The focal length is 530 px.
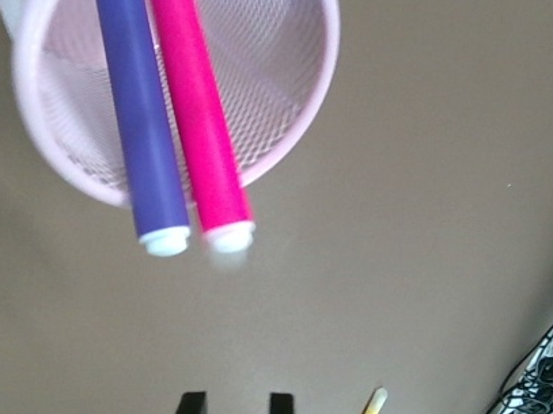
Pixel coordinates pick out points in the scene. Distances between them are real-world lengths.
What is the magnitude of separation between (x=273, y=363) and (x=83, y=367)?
18.7 cm

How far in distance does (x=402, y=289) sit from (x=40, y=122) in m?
0.45

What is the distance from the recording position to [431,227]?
47.1 cm

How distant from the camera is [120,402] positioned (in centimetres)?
39.2

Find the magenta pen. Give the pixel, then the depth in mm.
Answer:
(196, 111), 151 mm

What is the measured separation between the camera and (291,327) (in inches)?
17.86

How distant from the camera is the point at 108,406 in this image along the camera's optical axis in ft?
1.27

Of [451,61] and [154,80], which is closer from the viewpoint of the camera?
[154,80]

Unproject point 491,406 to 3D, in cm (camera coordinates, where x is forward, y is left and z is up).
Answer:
(112.1, -47.0, -43.7)

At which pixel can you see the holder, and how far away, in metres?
(281, 10), 0.172 metres

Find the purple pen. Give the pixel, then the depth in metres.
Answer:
(137, 111), 0.150 metres

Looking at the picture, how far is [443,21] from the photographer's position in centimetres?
32.1

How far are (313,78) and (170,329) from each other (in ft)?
0.83

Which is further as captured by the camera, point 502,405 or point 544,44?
point 502,405

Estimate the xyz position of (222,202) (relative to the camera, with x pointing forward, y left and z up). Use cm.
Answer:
(14.3, 1.5, 0.1)

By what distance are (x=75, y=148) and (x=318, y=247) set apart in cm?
26.6

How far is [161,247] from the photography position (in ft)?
0.48

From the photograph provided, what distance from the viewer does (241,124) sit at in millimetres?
186

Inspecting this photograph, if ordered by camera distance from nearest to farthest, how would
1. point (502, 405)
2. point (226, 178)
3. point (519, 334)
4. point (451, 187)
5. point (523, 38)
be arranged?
point (226, 178) < point (523, 38) < point (451, 187) < point (519, 334) < point (502, 405)

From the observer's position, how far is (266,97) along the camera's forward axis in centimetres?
18.2
